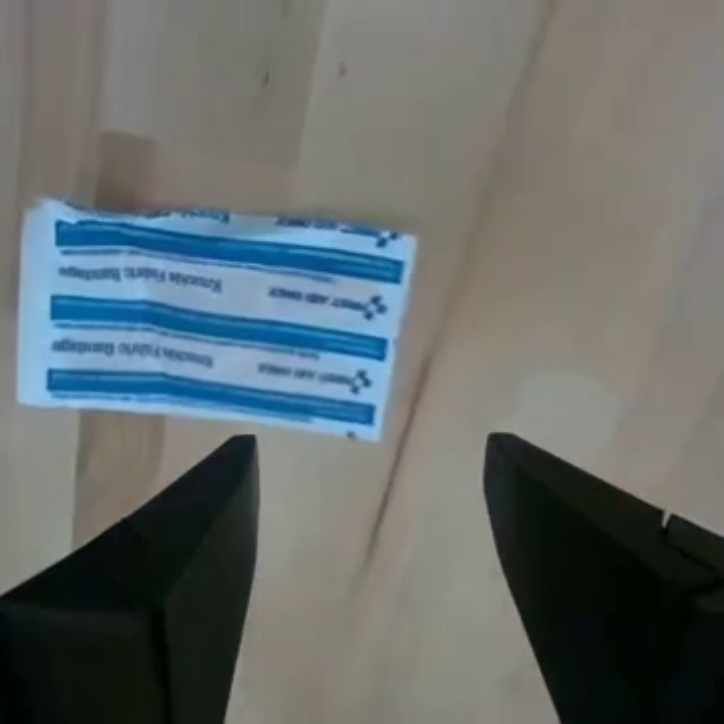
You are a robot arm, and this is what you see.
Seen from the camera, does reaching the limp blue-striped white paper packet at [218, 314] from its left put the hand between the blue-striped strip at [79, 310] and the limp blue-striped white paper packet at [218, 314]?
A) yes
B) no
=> A)
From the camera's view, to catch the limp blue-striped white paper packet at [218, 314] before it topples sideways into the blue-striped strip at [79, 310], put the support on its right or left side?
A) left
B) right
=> A)
